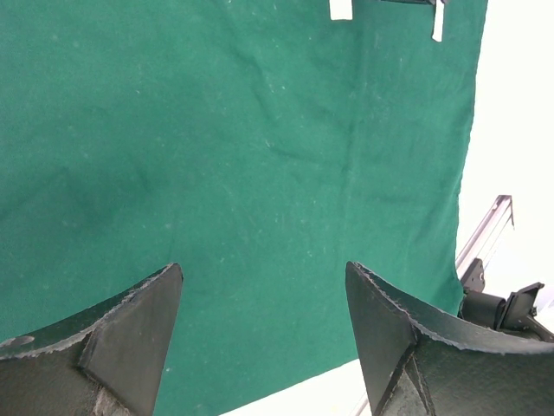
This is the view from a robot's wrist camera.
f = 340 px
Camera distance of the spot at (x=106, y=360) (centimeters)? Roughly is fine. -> 8 cm
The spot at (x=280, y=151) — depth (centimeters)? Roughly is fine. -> 30 cm
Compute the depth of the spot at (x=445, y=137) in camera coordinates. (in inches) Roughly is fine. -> 20 in
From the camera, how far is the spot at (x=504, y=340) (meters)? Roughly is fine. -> 0.07 m
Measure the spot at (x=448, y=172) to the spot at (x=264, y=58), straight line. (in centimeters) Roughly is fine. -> 36 cm
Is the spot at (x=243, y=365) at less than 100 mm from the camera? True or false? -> False
